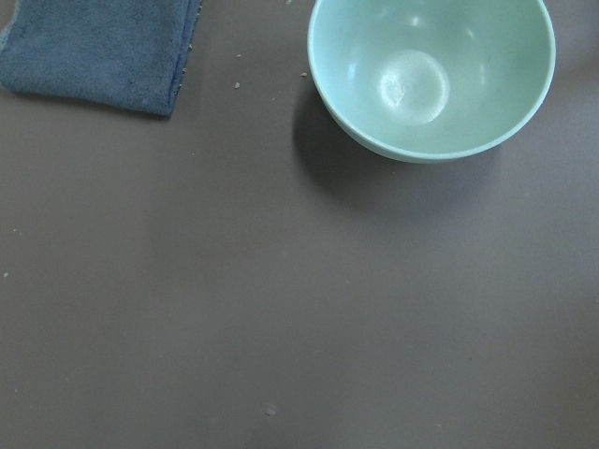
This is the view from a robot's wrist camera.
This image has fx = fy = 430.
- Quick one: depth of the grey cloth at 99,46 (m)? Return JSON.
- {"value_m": 0.291}
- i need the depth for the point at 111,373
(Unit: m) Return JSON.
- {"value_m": 0.267}
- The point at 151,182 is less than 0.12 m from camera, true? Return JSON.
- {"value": false}
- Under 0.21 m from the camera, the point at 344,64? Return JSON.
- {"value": false}
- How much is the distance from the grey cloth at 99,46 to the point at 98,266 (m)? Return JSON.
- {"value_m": 0.147}
